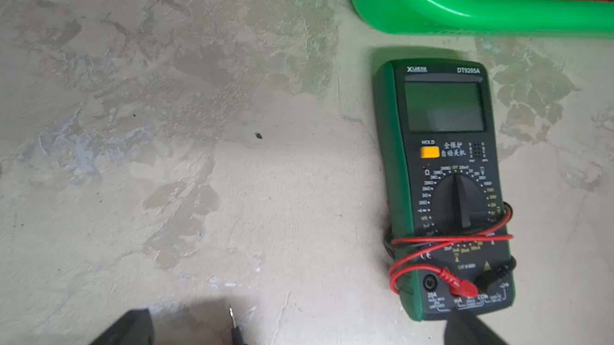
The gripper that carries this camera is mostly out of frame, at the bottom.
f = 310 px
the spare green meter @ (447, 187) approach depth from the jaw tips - 118 mm.
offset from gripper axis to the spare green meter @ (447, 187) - 99 mm to the right and 30 mm down.
